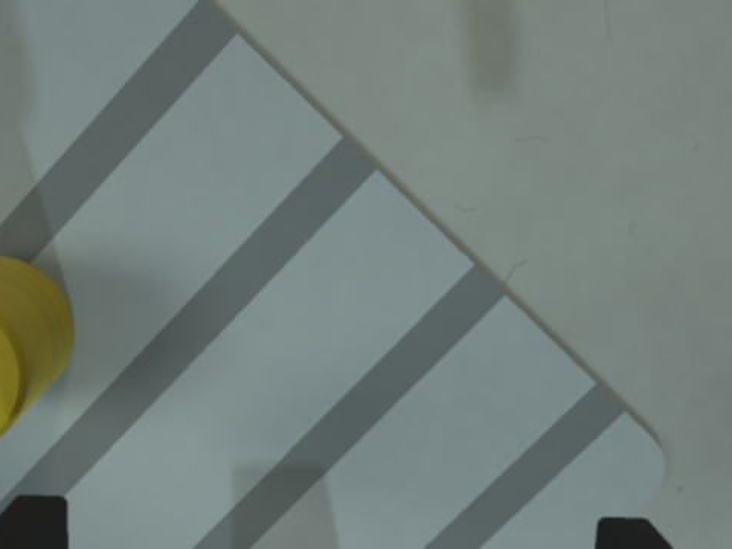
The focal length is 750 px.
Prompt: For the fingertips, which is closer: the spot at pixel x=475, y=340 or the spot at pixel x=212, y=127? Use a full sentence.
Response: Relative to the fingertips, the closer of the spot at pixel x=475, y=340 and the spot at pixel x=212, y=127 is the spot at pixel x=475, y=340.

